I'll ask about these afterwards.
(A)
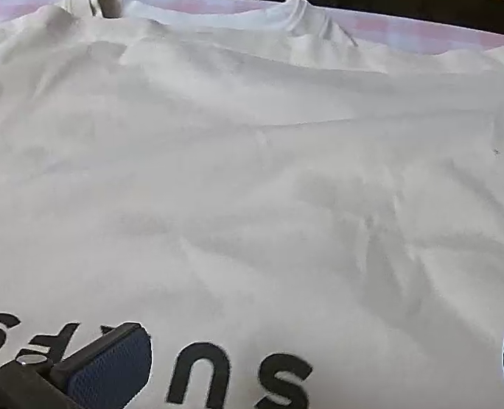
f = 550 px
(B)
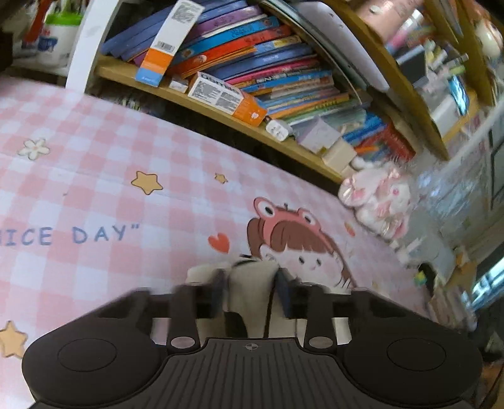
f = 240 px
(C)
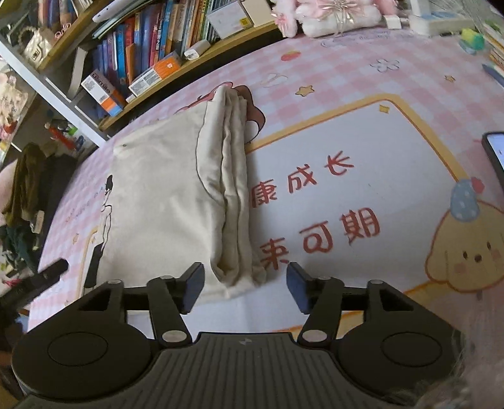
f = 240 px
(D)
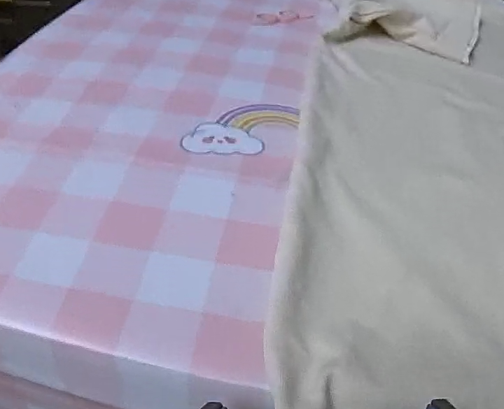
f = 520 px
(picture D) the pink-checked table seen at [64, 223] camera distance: 8.3 inches
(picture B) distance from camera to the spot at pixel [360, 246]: 17.7 inches
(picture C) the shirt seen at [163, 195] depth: 9.8 inches
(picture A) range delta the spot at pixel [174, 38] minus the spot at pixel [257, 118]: 2.0 inches
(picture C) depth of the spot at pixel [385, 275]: 5.5 inches
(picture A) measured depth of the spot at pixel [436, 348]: 7.9 inches
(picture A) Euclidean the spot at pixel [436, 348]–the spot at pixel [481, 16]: 14.3 inches
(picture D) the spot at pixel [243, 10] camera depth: 16.6 inches
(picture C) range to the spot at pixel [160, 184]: 10.3 inches
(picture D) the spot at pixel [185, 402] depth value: 6.7 inches
